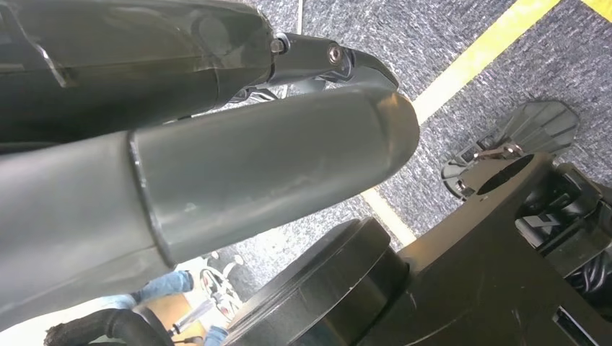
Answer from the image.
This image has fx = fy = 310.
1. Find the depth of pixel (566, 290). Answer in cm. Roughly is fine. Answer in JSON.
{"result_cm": 16}
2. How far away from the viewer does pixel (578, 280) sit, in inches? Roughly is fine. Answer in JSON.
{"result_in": 7}
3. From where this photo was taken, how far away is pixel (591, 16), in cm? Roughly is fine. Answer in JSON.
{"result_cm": 43}
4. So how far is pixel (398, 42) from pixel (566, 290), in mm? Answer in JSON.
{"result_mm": 555}
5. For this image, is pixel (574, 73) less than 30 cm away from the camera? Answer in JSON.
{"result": false}
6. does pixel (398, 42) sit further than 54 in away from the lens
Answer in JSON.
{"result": false}
